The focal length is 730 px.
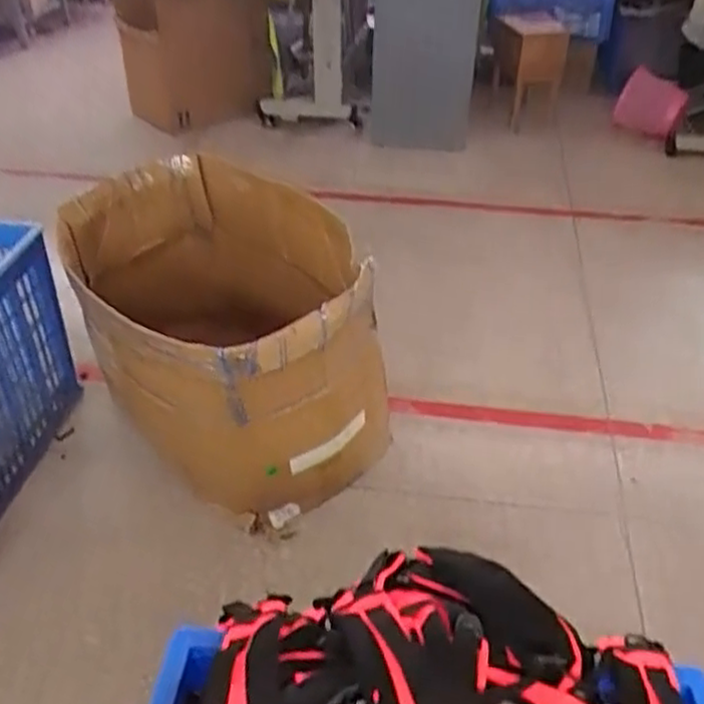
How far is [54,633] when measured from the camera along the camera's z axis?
55.32 inches

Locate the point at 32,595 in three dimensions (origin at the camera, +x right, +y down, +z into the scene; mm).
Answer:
(-642, 489, 1465)

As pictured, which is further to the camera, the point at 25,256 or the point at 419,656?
the point at 25,256

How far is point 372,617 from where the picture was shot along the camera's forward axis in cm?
83.2

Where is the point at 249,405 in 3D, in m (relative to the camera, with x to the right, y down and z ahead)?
(-0.193, 0.101, 1.368)

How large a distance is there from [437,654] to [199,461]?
82.8cm

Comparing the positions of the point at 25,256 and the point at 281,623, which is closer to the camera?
the point at 281,623

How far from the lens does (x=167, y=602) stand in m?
1.449

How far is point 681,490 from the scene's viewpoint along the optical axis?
160.0 centimetres

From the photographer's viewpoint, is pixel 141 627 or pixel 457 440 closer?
pixel 141 627

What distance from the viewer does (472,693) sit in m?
0.745

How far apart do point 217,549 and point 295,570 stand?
172mm

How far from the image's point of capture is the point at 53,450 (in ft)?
5.595

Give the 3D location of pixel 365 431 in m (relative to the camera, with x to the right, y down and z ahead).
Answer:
(0.030, 0.177, 1.616)

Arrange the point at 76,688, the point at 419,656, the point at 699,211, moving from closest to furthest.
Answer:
the point at 419,656
the point at 76,688
the point at 699,211

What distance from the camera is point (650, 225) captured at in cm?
244.5

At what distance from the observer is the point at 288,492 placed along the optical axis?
1519mm

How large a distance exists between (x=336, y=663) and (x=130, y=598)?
0.812 m

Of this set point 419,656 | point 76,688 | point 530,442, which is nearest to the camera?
point 419,656

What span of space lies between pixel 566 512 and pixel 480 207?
1267mm

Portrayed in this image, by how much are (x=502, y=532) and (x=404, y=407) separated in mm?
436

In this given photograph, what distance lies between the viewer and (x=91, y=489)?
1651 millimetres

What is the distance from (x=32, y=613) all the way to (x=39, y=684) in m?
0.154
